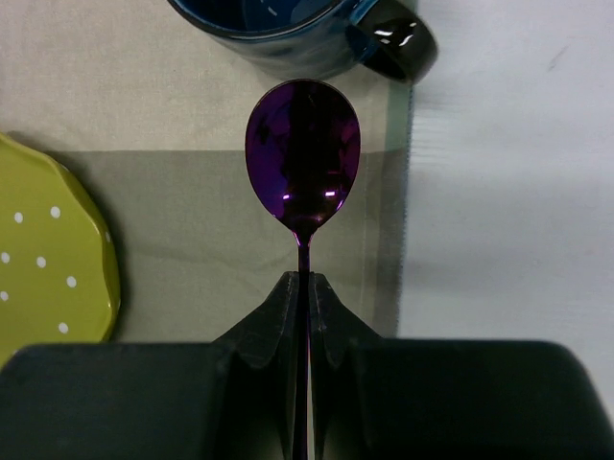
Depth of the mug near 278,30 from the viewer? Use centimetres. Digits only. 12.7
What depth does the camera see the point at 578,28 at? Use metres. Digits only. 0.179
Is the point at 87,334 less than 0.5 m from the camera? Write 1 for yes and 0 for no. 1
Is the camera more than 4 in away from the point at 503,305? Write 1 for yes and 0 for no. 1
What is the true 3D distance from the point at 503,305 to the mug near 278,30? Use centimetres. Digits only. 17.6
